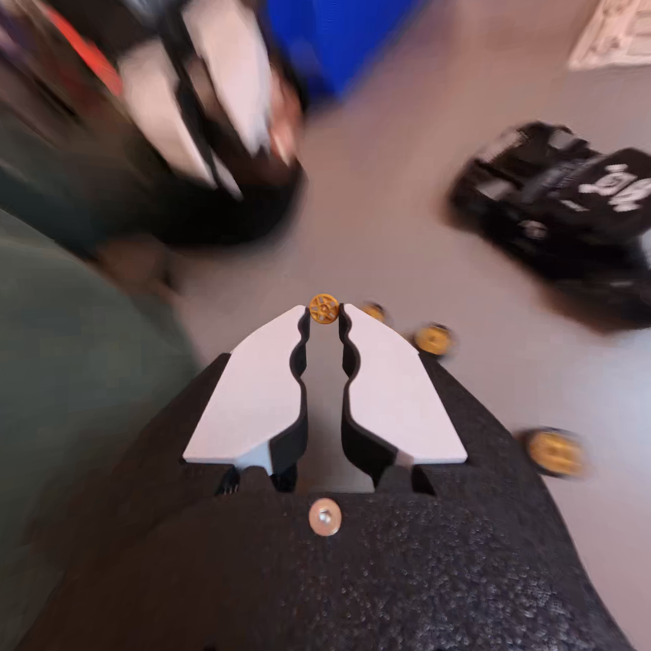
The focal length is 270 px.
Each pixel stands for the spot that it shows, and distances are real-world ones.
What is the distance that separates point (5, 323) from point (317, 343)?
0.595ft

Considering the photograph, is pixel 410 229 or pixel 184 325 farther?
pixel 184 325

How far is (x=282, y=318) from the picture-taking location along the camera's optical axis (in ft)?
0.379

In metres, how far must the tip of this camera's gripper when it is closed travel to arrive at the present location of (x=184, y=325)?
0.187

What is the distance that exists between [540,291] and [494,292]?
1.00 inches

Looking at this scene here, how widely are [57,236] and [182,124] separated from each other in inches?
11.04

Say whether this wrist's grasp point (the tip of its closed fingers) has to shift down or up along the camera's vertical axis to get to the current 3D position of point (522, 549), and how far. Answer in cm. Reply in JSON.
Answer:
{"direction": "down", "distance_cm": 4.8}

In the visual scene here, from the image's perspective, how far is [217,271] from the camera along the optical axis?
0.282m

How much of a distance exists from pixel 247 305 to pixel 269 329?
6.03 inches

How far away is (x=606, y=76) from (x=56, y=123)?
3.309m

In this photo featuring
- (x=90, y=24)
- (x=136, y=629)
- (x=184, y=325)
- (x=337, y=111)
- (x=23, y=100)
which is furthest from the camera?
(x=23, y=100)

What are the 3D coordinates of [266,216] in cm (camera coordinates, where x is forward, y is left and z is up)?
(26.7, 5.7, 10.6)

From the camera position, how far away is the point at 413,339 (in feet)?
0.625

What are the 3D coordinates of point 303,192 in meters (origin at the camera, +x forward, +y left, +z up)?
(0.283, 0.023, 0.138)

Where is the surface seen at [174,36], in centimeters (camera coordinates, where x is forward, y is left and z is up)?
(14.5, 8.0, 15.4)

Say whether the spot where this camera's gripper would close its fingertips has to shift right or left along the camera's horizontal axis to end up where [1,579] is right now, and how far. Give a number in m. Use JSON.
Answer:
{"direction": "left", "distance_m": 0.137}

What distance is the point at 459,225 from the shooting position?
8.28 inches

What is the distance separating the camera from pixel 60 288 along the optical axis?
0.184 m

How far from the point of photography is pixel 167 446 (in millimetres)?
65

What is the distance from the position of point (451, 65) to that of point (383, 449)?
1.244ft

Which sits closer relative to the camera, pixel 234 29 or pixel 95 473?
pixel 234 29

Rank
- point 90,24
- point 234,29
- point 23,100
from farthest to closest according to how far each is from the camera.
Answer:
point 23,100 → point 90,24 → point 234,29

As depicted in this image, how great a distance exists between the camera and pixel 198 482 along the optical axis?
0.058m

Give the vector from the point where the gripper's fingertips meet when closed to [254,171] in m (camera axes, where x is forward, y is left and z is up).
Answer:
(0.068, 0.055, 0.112)

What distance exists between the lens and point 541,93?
228 mm

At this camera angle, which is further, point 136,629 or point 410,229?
point 410,229

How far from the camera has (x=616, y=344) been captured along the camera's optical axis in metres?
0.152
